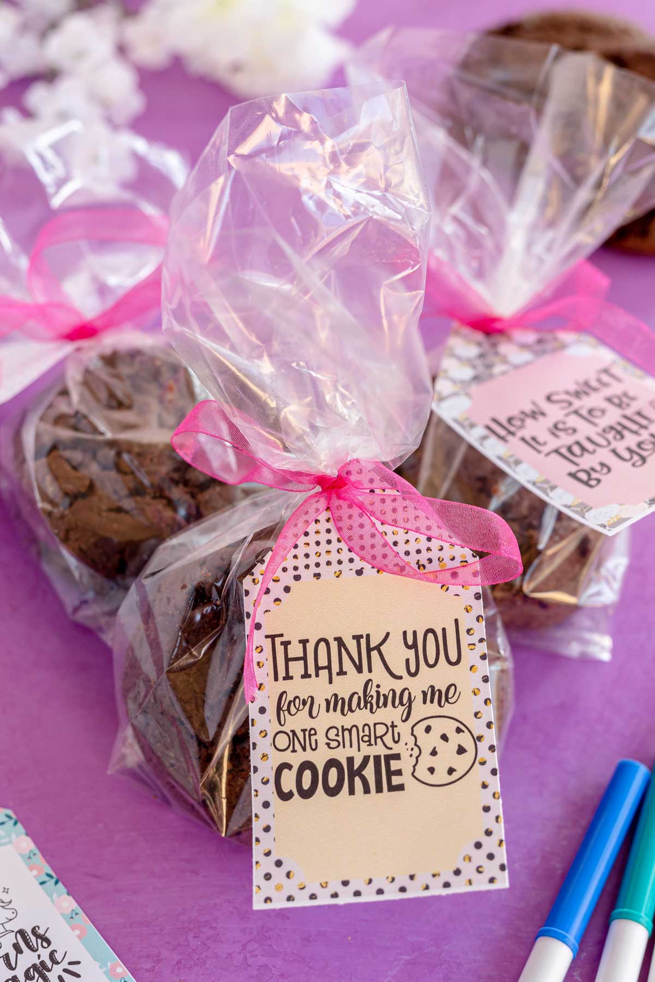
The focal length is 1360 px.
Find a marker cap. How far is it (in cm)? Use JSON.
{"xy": [596, 854], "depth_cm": 31.2}
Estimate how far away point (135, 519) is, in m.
0.341
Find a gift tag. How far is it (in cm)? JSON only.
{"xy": [370, 728], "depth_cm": 29.9}
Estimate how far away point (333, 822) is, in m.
0.295
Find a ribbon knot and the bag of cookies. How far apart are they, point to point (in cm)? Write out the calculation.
Ribbon knot: at (351, 515), depth ≈ 30.8 cm
Bag of cookies: at (277, 407), depth ≈ 31.1 cm
Gap in the image plane ≈ 3.0 cm
Depth gap = 31.1 - 30.8 = 0.3 cm
Total distance = sqrt(gap in the image plane^2 + depth gap^2) = sqrt(3.0^2 + 0.3^2) = 3.0 cm
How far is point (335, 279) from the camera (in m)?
0.313
